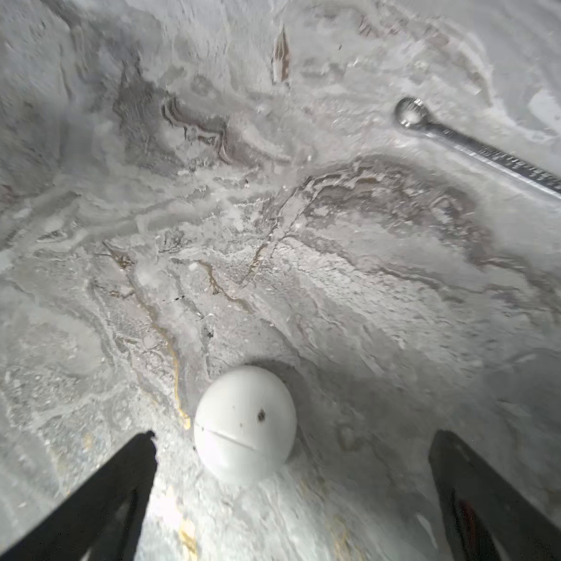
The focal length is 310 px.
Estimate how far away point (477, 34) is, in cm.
23.1
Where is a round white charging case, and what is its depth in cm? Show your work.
Position in the image: (245, 430)
Opposite edges: (197, 452), (292, 399)
Size in pixels = sqrt((292 - 197)**2 + (452 - 399)**2) = 109 px
Actual size ~ 5.0 cm
Depth = focal length * actual size / size in pixels = 310 * 5.0 / 109 = 14.2 cm
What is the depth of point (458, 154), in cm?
20.3
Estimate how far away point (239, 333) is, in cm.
17.8
